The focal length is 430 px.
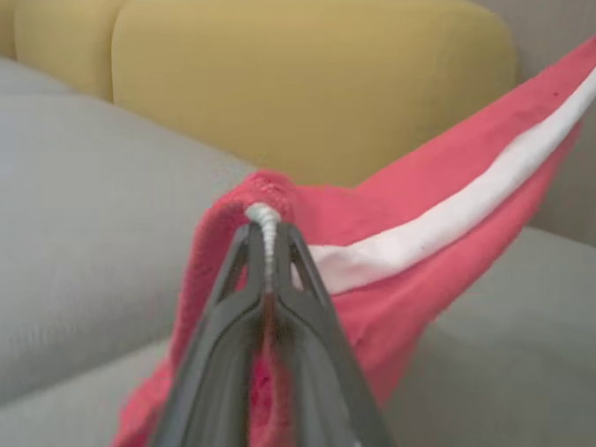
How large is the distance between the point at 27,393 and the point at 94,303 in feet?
0.309

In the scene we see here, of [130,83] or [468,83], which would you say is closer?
[468,83]

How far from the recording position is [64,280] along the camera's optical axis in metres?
0.419

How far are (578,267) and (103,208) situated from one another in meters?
0.586

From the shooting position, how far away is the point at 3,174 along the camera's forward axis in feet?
1.999

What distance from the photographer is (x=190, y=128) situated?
1066 millimetres

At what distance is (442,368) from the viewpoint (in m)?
0.323

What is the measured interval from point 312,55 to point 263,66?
12.9 cm

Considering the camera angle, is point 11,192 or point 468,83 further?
point 468,83

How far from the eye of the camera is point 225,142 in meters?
0.969

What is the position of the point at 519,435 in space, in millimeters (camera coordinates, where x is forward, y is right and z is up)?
(273, 135, -130)

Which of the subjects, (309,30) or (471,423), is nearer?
(471,423)

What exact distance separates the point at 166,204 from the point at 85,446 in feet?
1.228

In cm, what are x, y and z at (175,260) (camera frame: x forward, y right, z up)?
(48.5, -13.9, -4.2)

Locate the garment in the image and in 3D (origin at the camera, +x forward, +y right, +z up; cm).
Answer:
[454, 205], at (17.9, 6.3, 0.7)

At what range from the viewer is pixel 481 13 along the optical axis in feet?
2.249

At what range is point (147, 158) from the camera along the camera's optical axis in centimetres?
74.6

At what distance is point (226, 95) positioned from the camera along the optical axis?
0.943 meters
